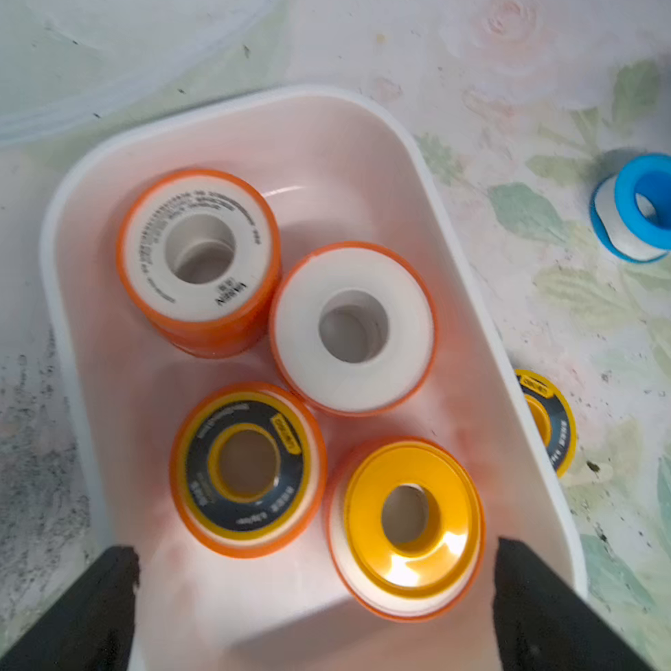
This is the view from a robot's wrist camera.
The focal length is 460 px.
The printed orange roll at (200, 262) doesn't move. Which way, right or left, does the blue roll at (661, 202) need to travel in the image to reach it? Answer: Left.
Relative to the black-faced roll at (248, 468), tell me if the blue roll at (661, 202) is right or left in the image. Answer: Right.
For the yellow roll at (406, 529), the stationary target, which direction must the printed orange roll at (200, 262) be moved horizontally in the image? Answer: Right.
